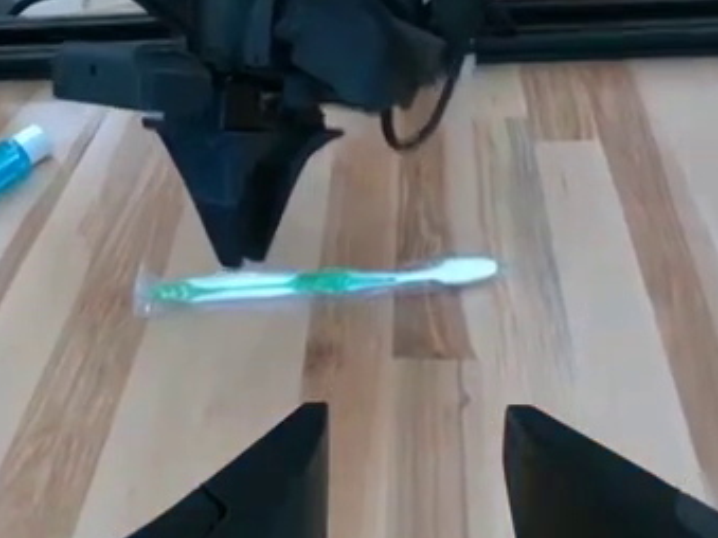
From this vantage point, how far off is the wrapped green toothbrush seen at (308, 284)? Answer in inches. Answer in a sentence.
I'd say 14.9 in.
Tell me the distance from the viewpoint to the surface at (642, 435). Answer in inches. Answer in a sentence.
I'd estimate 11.7 in.
how far is it the surface at (403, 68) to the wrapped green toothbrush seen at (308, 284)
Answer in inches. Answer in a sentence.
I'd say 5.4 in.
I'd like the distance from the camera to the surface at (378, 227). Answer in inches. Answer in a sentence.
I'd estimate 16.1 in.
